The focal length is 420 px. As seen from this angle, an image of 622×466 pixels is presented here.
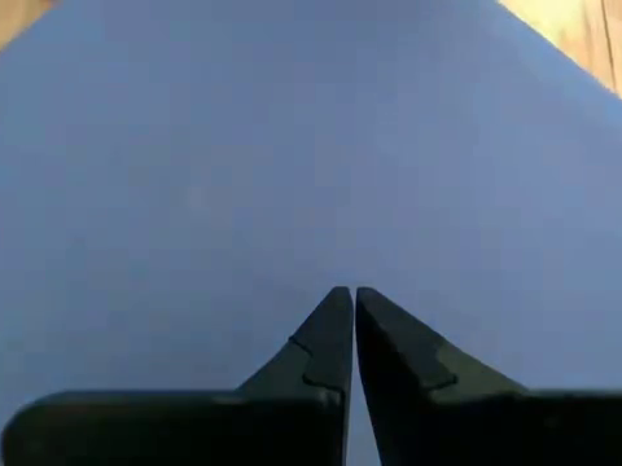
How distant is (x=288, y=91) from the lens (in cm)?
15.3

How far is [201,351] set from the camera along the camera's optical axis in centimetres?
12.4

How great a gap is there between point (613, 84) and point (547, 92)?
44mm

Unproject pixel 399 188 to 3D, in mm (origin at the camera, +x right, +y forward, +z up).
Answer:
(33, 155, 16)

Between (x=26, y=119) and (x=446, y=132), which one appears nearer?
(x=26, y=119)

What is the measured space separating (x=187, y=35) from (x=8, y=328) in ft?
0.36

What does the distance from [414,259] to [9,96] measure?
140 mm

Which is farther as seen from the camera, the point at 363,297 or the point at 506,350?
the point at 506,350

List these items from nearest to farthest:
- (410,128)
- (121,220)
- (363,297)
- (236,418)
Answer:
(236,418), (363,297), (121,220), (410,128)

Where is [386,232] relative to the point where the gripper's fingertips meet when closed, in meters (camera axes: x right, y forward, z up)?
(0.015, 0.040, 0.020)

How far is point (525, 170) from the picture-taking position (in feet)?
0.56

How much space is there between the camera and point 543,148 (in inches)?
6.98

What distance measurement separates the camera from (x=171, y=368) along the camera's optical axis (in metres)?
0.12

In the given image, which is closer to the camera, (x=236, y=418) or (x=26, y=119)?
(x=236, y=418)

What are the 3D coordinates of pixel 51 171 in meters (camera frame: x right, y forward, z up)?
(-0.078, 0.127, 0.018)

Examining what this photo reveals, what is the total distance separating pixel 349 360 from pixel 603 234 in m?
0.16

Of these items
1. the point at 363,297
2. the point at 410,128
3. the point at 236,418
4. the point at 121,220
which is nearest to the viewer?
the point at 236,418

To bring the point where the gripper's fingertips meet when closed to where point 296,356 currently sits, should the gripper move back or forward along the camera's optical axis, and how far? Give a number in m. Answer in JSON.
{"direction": "back", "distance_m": 0.042}

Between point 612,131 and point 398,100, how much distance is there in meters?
0.11

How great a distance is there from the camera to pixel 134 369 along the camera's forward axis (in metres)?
0.12

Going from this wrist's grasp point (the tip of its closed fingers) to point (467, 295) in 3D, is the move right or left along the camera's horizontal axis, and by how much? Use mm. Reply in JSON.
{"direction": "right", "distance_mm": 45}

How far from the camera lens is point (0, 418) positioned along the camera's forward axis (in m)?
0.11

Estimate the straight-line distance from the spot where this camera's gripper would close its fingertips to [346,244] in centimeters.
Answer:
3.8

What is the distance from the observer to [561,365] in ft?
0.50

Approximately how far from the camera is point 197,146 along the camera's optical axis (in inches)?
5.50

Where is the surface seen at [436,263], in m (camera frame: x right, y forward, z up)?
(0.045, 0.151, -0.011)
